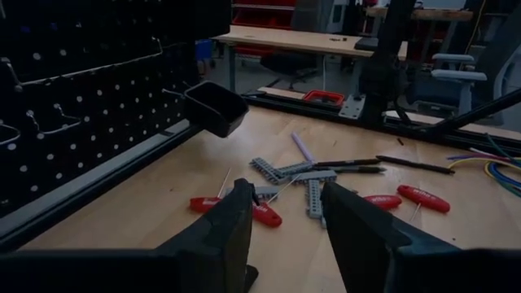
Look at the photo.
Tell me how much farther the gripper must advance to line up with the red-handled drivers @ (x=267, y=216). 22.9 centimeters
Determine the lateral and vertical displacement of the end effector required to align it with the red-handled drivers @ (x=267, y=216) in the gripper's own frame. 0.3 centimeters to the left; 16.6 centimeters down
